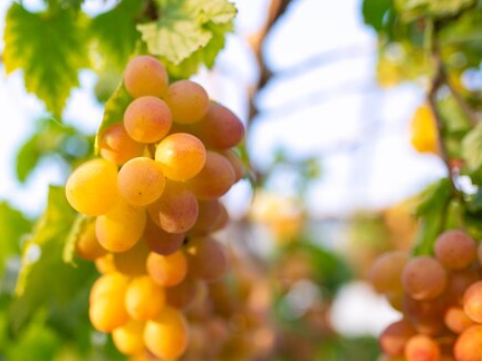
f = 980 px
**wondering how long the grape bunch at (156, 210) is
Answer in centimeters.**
approx. 12.5 centimeters

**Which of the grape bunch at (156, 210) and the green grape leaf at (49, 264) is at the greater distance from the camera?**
the green grape leaf

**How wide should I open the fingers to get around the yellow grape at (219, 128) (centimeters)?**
approx. 1.9 centimeters

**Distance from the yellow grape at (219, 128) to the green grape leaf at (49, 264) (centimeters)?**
approx. 11.8 centimeters

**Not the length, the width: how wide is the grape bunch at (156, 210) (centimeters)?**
approx. 7.0 centimeters

